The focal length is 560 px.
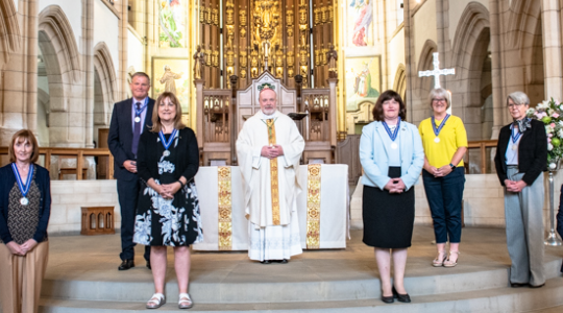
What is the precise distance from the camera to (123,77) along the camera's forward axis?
48.6ft

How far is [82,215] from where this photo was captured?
7807 mm

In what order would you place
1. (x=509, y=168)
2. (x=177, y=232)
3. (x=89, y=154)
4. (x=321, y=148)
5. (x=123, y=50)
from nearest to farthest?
(x=177, y=232)
(x=509, y=168)
(x=89, y=154)
(x=321, y=148)
(x=123, y=50)

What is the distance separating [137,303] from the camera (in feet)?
12.2

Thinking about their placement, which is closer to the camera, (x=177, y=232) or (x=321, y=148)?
(x=177, y=232)

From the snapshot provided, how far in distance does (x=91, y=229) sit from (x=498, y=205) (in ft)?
19.4

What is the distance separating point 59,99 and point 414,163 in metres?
9.76

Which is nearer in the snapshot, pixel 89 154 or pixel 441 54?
pixel 89 154

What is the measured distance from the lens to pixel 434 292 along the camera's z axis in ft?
12.8

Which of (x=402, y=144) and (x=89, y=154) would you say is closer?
(x=402, y=144)

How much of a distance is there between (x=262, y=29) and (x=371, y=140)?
16.2 m

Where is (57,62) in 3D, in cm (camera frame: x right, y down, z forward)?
(-455, -191, 1159)

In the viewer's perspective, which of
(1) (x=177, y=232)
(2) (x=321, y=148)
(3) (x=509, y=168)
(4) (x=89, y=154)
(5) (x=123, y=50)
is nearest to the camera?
(1) (x=177, y=232)

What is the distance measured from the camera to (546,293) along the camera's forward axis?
12.9ft

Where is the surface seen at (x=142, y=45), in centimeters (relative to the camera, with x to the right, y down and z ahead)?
(-415, -329, 1702)

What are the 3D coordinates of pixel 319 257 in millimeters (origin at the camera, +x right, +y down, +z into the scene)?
(345, 912, 5028)

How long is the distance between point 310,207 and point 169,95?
228 centimetres

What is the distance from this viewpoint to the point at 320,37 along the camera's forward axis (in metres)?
18.8

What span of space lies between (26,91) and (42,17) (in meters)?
1.67

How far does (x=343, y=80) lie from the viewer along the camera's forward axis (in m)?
17.6

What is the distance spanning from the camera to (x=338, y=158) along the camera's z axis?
11.9m

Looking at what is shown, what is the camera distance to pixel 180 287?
11.7ft

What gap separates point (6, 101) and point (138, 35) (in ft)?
26.0
